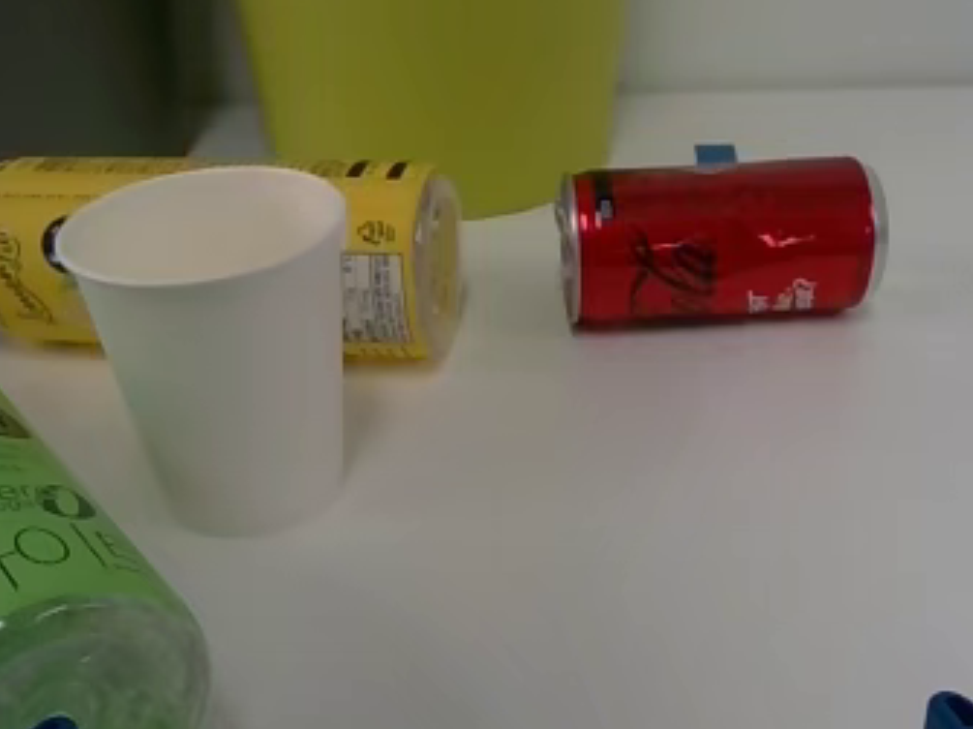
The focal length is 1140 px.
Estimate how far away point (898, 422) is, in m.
0.344
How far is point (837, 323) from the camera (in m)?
0.397
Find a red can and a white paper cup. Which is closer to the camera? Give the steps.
Red can: at (753, 236), depth ~ 37.1 cm
White paper cup: at (225, 326), depth ~ 26.5 cm
Depths: 26.5 < 37.1
Closer to the camera: white paper cup
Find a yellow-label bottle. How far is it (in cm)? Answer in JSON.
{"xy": [405, 236], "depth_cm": 34.6}
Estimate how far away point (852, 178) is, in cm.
37.7
